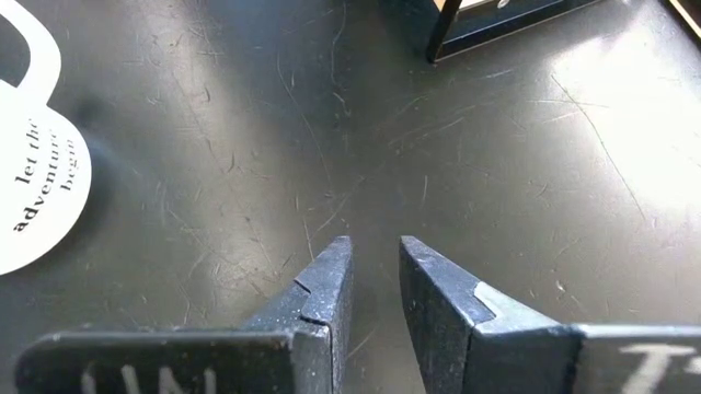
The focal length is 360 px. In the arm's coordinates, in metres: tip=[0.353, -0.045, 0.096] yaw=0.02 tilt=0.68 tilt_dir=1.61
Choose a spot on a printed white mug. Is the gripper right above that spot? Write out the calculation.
Printed white mug: at (33, 176)
Where the gripper would land: (370, 284)
Offset right in the picture ≈ -0.155 m
Offset up in the picture ≈ 0.041 m
Picture right, in the arm's axes = (cos(yaw), sin(yaw)) = (cos(0.02), sin(0.02)) = (1.000, 0.020)
Picture up, in the arm's axes = (-sin(yaw), cos(yaw)) = (-0.020, 1.000)
Move = offset right × picture right + offset up × picture up = -0.155 × (1.000, 0.020) + 0.041 × (-0.020, 1.000) = (-0.156, 0.038) m
Goal = tip + move = (0.353, -0.045) + (-0.156, 0.038) = (0.197, -0.007) m
Length of the move = √((-0.156)² + 0.038²) = 0.161 m
Lined up (within 0.02 m)? 0.161 ≥ 0.02, so no
